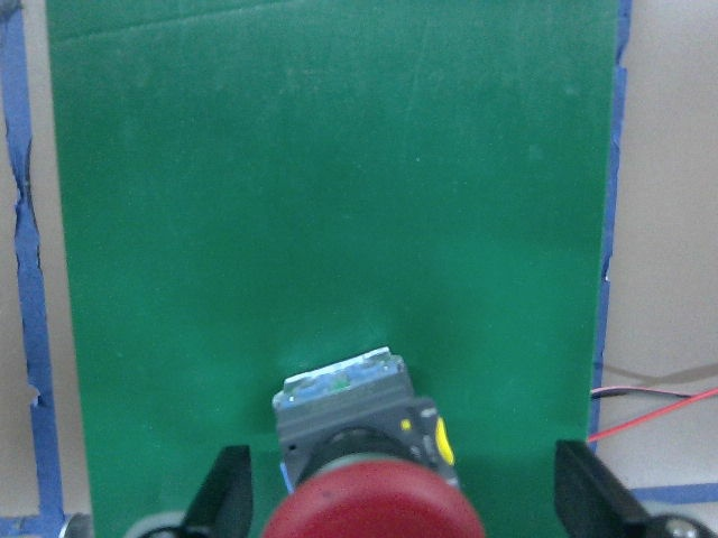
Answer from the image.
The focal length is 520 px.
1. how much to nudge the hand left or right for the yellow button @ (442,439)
1.1 cm right
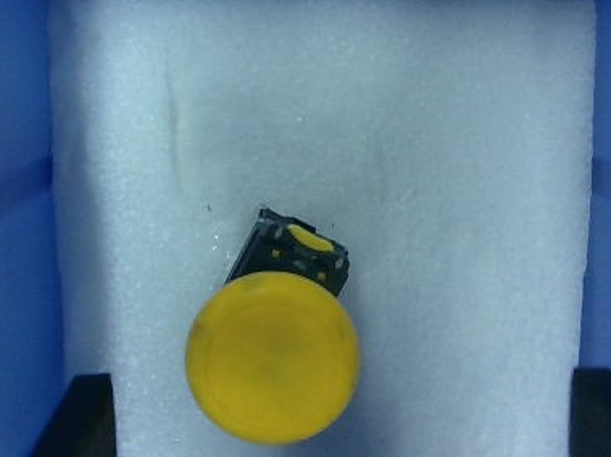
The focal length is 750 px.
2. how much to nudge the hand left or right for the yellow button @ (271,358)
1.4 cm left
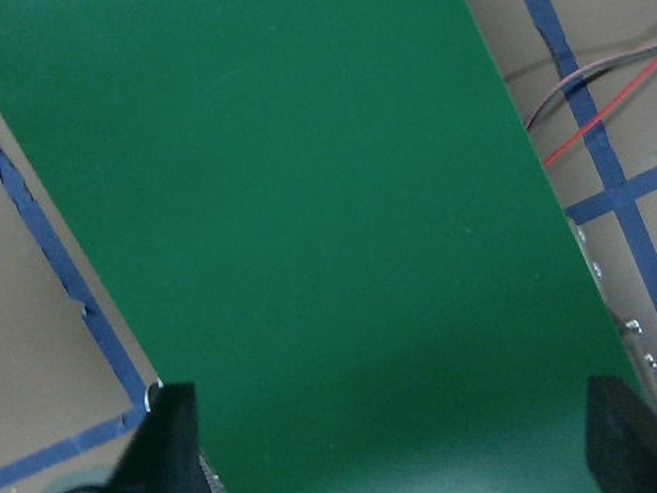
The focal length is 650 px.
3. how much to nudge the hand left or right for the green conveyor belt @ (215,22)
5.1 cm left
